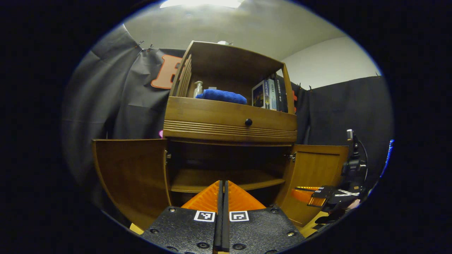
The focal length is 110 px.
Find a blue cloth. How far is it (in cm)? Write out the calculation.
Pixel: (214, 94)
Edge pixels: (202, 93), (246, 99)
Apparent size = √((246 - 202)² + (99 - 93)²) = 44 px
Actual size ≈ 16.7 cm
Depth = focal length × actual size / apparent size = 110 × 16.7 / 44 = 41.8 cm
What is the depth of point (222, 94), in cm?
39.6
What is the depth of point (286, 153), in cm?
46.7
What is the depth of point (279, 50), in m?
1.29
